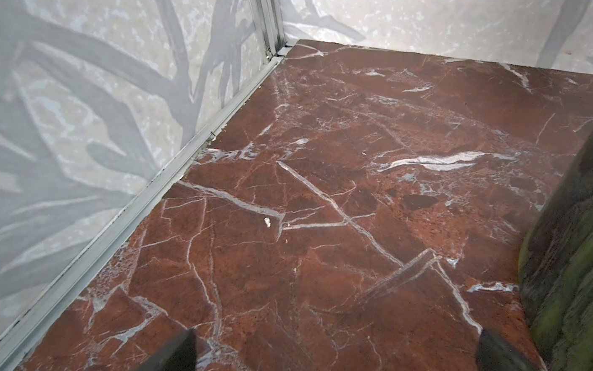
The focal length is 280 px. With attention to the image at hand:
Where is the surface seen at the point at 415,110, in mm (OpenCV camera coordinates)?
(128, -75, 287)

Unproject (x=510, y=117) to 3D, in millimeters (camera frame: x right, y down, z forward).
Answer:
(218, -64, 259)

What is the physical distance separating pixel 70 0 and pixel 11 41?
52 mm

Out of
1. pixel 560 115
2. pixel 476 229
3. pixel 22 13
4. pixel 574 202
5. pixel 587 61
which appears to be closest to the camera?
pixel 574 202

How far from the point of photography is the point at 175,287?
205 mm

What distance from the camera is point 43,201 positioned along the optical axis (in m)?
0.26

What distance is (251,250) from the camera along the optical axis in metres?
0.21

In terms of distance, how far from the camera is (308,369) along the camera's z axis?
15.9 cm

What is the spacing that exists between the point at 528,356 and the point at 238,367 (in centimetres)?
16.5

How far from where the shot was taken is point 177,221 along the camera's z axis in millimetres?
240

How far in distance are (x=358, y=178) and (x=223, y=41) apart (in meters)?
0.28

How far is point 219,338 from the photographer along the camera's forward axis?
0.585 feet

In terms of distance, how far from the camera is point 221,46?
395mm

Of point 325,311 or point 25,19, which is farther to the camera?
point 25,19

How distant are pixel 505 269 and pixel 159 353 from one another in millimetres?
198

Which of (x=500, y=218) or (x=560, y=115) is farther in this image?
(x=560, y=115)

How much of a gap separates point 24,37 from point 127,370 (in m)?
0.23

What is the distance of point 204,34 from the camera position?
0.37 meters

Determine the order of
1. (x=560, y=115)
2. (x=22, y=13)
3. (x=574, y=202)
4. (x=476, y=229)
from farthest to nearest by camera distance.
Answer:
(x=560, y=115) → (x=22, y=13) → (x=476, y=229) → (x=574, y=202)

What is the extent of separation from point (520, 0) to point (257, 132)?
33.8 cm

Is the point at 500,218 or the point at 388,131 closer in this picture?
the point at 500,218

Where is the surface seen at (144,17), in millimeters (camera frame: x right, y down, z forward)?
(-146, -154, 302)

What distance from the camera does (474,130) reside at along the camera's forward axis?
25.5 cm
